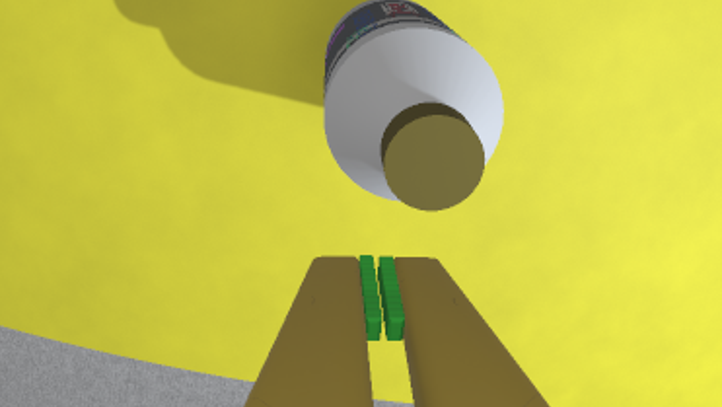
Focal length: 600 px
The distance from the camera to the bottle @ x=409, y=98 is 183 mm.
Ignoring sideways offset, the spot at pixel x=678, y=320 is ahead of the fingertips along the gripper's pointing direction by 214 mm.
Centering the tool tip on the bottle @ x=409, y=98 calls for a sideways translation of 19 mm to the right.
